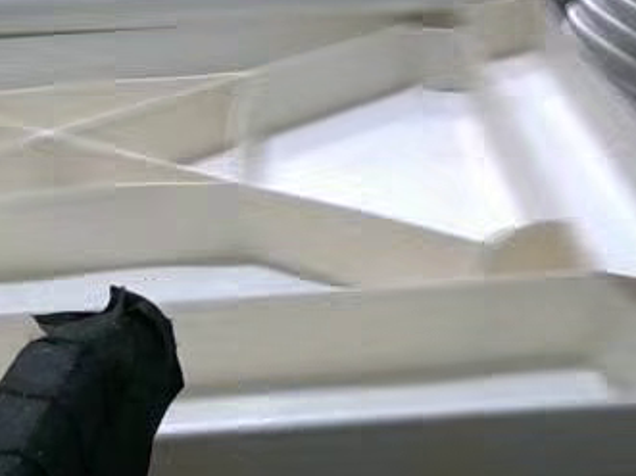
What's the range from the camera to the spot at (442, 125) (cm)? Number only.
31.0
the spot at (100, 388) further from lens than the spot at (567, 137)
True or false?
False.
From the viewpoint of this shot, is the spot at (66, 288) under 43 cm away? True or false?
True.
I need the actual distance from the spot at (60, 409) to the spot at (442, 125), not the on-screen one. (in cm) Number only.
25.6
